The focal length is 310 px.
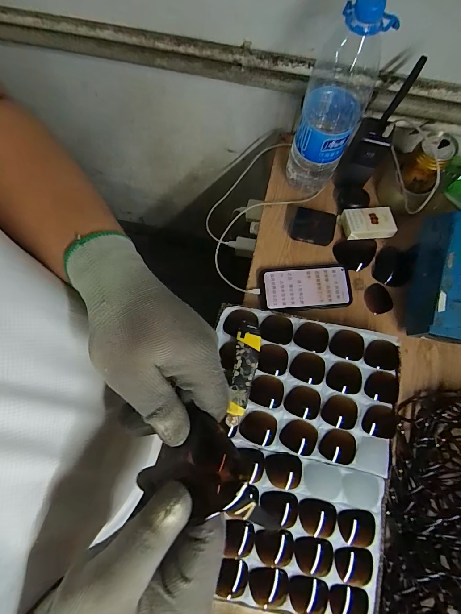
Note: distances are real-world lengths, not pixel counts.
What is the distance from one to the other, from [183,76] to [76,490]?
0.651 metres

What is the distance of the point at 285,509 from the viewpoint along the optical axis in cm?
48.2

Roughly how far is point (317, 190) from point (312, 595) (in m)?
0.680

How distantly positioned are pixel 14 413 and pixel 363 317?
1.778 feet

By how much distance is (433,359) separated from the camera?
550mm

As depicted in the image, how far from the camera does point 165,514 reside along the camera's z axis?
0.175 metres

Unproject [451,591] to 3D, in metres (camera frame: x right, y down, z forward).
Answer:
(0.297, 0.384, 0.412)

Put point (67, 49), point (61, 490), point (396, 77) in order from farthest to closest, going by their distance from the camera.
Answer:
point (67, 49) → point (396, 77) → point (61, 490)

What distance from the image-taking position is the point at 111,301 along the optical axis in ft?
0.642

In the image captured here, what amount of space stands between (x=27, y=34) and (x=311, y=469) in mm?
884

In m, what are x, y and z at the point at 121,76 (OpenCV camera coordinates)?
(-0.212, -0.450, 0.596)

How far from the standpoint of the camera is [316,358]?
49.9cm

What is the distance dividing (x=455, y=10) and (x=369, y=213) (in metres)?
0.287

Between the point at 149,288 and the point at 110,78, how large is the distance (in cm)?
63.1

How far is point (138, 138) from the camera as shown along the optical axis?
0.793m

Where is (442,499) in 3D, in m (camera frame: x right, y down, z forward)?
(0.316, 0.287, 0.457)

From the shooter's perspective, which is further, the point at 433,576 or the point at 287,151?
the point at 287,151

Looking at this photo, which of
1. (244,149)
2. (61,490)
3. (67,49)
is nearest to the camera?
(61,490)

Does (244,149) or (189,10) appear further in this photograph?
(244,149)

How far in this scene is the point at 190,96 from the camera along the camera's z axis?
0.607 m

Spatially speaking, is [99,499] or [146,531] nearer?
[146,531]

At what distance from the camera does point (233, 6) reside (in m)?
0.518

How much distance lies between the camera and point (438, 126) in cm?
55.3
